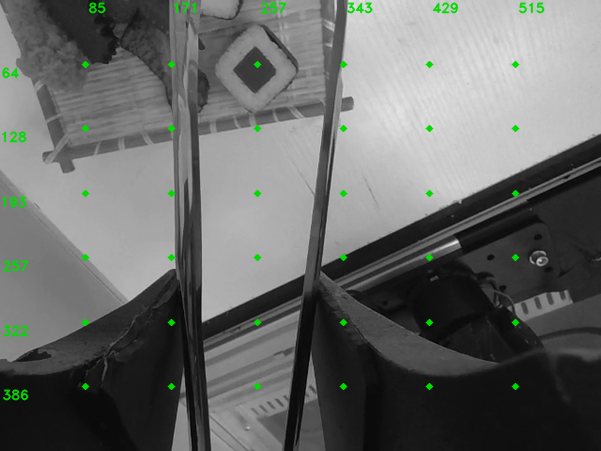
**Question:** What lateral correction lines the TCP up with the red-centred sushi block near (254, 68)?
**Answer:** 0.003 m right

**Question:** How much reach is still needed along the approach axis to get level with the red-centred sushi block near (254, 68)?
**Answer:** 0.158 m

